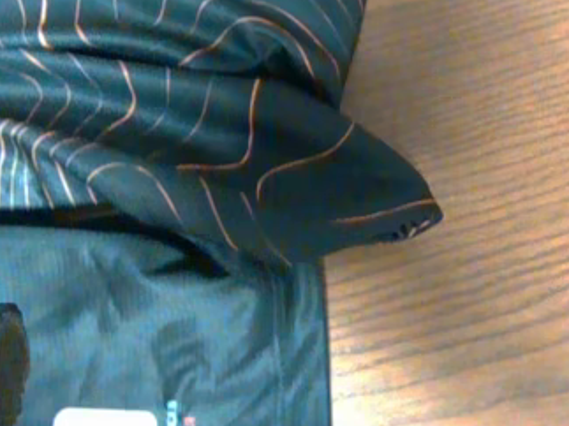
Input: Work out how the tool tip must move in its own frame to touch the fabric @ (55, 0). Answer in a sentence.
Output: The hand-frame displacement from the fingertips to the fabric @ (55, 0) is 10.2 centimeters left, 2.6 centimeters up and 16.2 centimeters forward.
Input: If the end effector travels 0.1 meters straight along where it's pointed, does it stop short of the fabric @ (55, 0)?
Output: yep
